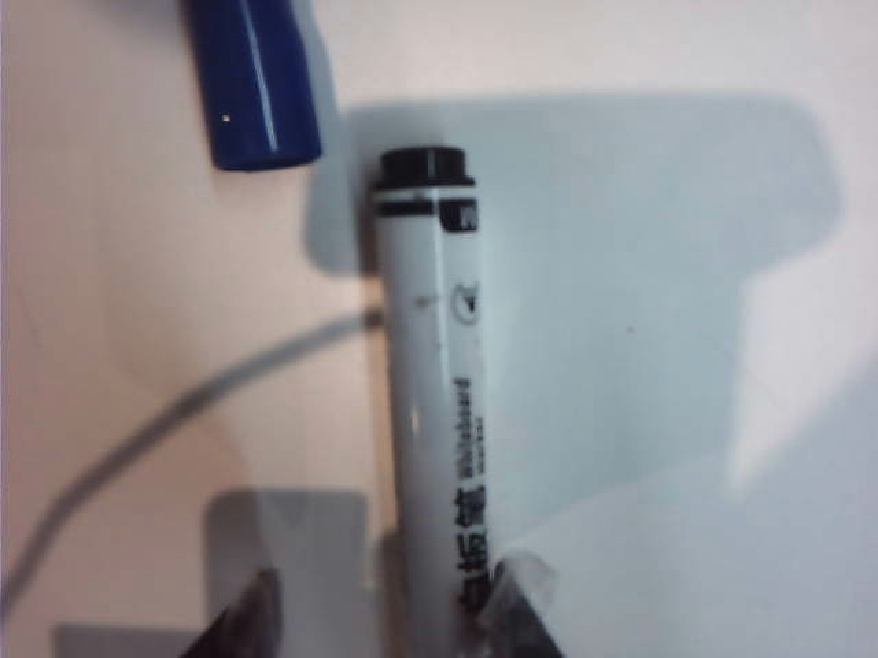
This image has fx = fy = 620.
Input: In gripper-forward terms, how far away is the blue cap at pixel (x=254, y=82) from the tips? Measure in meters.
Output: 0.032 m
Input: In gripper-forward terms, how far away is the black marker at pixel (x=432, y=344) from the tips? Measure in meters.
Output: 0.016 m
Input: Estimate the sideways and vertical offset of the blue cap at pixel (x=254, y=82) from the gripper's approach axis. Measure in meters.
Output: 0.019 m to the left; 0.065 m up
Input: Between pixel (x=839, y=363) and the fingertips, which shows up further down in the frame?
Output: the fingertips
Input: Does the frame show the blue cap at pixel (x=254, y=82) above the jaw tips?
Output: yes
